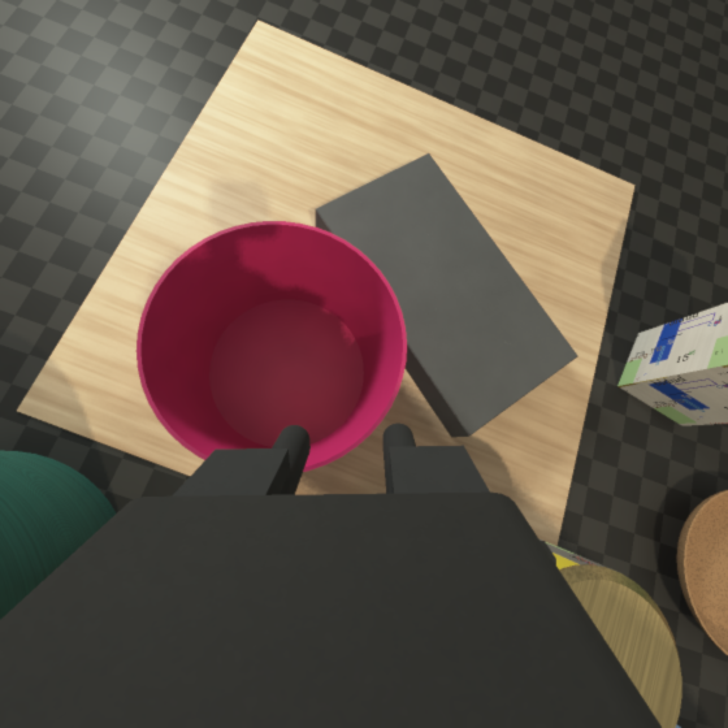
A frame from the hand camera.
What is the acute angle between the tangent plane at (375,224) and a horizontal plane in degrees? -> 0 degrees
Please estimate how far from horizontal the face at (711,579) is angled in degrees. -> 0 degrees
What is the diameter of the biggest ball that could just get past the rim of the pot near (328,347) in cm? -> 12.4 centimeters
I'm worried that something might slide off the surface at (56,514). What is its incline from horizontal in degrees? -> 88 degrees
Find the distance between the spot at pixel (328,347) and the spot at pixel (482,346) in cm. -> 10.6 centimeters
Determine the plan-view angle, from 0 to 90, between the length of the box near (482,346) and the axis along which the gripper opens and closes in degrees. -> 57 degrees
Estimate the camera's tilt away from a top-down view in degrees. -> 14 degrees
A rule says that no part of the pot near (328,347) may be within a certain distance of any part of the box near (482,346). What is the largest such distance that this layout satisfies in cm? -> 1.3 centimeters
